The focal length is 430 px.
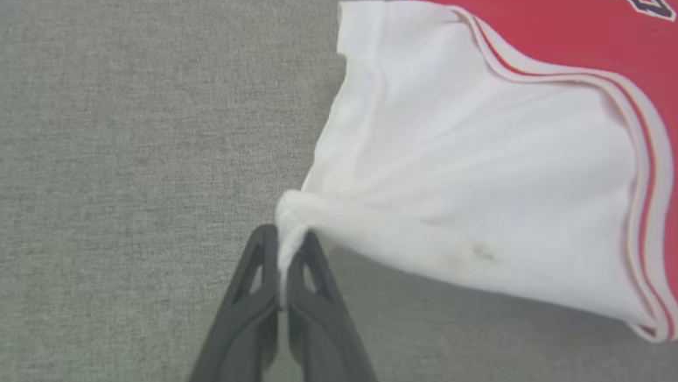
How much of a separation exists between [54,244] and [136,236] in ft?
0.099

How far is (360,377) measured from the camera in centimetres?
6.4

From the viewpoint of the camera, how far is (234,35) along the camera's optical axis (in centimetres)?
20.8

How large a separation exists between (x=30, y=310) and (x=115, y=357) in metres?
0.036

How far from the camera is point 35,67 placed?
7.30 inches

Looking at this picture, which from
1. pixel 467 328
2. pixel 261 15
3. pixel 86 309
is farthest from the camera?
pixel 261 15

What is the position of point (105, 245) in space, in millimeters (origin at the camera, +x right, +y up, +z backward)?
(-87, -20, -152)

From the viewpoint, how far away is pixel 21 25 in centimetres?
19.7

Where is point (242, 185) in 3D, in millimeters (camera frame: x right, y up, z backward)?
(-39, 2, -170)

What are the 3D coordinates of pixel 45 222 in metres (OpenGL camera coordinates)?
(-0.112, -0.012, -0.152)

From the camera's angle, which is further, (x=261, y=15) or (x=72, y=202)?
(x=261, y=15)

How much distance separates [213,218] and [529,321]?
0.128m

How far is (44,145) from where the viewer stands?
6.54 inches

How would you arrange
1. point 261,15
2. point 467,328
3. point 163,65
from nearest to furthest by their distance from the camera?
point 467,328, point 163,65, point 261,15

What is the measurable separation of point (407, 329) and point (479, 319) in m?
0.029

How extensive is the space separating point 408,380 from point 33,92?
197mm

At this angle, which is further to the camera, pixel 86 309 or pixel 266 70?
pixel 266 70

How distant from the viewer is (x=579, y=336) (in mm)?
169

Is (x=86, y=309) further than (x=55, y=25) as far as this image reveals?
No

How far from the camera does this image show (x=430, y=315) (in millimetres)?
162

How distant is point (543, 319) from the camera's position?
16.9 centimetres

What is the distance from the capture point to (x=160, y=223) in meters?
0.158

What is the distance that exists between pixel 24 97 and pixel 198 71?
7.8cm
